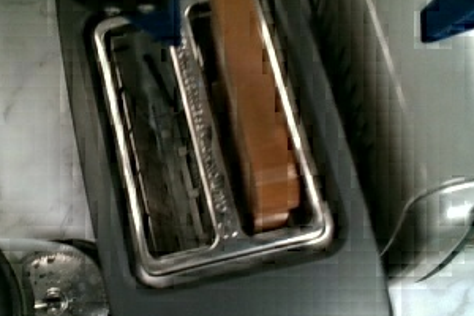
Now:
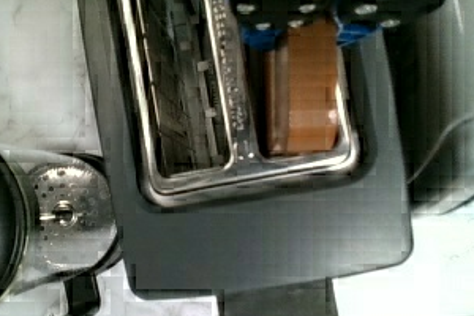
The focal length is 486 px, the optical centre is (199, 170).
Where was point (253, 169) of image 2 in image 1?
[238, 247]
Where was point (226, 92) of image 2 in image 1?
[208, 177]
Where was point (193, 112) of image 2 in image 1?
[177, 194]
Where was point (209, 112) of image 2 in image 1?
[192, 193]
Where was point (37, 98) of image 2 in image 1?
[26, 189]
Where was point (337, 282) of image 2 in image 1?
out of view
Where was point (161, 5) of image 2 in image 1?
[144, 101]
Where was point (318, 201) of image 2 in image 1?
[299, 275]
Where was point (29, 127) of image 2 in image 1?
[18, 217]
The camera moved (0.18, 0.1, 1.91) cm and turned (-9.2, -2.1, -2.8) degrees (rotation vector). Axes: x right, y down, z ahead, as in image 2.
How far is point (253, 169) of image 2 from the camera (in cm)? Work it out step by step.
Match in image 1: (238, 247)
Lens distortion: small
With the camera's turn undone = (238, 247) rotated by (9.2, 2.1, 2.8) degrees = (254, 171)
Disparity in y = 171 - 169 = 2 px, too small to triangulate
Estimated depth: about 22.4 cm
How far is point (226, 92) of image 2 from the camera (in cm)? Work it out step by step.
Match in image 1: (208, 177)
Lens distortion: small
With the camera's turn undone = (208, 177) rotated by (9.2, 2.1, 2.8) degrees = (228, 99)
Disparity in y = 99 - 92 = 7 px, too small to triangulate
Estimated depth: about 22.7 cm
